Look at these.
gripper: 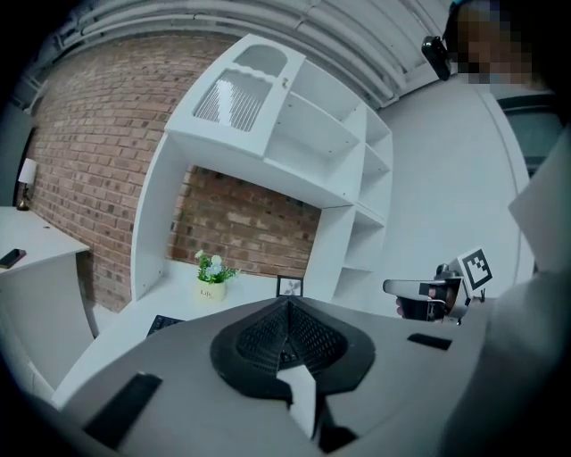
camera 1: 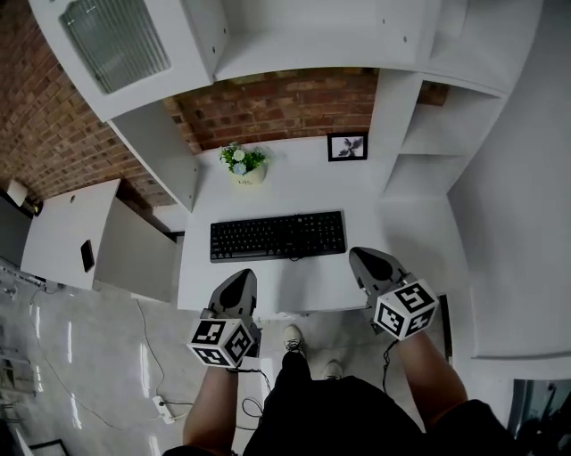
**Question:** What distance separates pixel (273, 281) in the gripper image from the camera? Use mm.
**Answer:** 650 millimetres

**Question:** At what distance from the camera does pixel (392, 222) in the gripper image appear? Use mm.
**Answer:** 845 millimetres

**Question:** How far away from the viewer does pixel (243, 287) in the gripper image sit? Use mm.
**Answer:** 589 millimetres

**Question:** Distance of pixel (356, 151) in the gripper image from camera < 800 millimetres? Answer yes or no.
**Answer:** Yes

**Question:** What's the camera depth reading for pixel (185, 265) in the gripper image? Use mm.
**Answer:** 493 millimetres

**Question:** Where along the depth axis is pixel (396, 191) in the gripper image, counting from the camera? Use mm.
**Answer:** 855 millimetres

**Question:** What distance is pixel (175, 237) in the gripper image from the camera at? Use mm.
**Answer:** 529 millimetres

